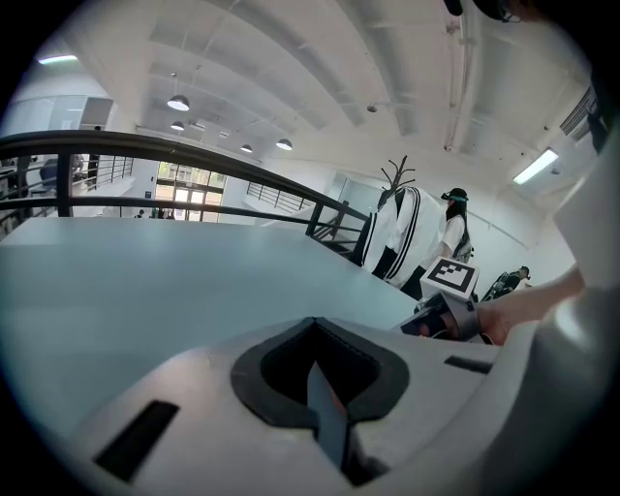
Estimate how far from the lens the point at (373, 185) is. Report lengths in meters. Looks like 4.122 meters.
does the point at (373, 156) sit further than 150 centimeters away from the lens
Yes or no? Yes
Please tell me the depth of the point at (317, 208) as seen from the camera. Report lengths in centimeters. The camera is 113.0 centimeters from the point at (317, 208).
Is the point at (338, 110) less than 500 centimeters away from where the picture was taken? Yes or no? Yes
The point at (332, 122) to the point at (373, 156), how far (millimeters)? Looks like 1715 millimeters.
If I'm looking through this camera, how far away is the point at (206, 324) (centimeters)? Around 16.2 centimeters.
